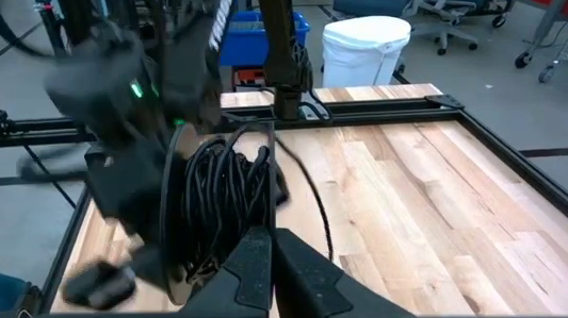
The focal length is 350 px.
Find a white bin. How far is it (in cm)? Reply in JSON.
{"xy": [363, 40], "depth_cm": 164.5}
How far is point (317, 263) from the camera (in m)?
0.078
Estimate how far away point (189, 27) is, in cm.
32.1
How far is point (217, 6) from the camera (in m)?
0.334
